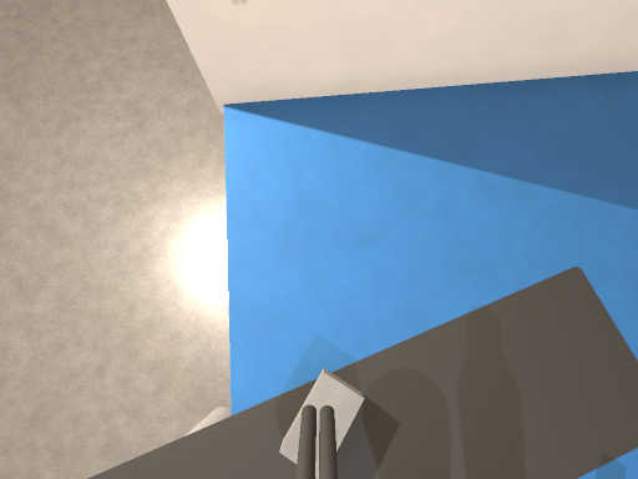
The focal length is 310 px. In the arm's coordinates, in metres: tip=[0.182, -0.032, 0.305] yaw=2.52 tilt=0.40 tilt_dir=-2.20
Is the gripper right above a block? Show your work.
Block: at (318, 398)
Spot straight below the gripper: (318, 343)
Error right in the image ≈ 0.002 m
Error up in the image ≈ -0.054 m
Image right, in the arm's axes = (cos(yaw), sin(yaw)) = (cos(2.52), sin(2.52)) = (-0.813, 0.582)
Image up, in the arm's axes = (-sin(yaw), cos(yaw)) = (-0.582, -0.813)
Move = error right × image right + error up × image up = 0.002 × (-0.813, 0.582) + (-0.054) × (-0.582, -0.813) = (0.030, 0.045) m
Goal = tip + move = (0.182, -0.032) + (0.030, 0.045) = (0.212, 0.013) m
Length of the move = √(0.030² + 0.045²) = 0.054 m
Lined up (within 0.02 m)? 0.054 ≥ 0.02, so no
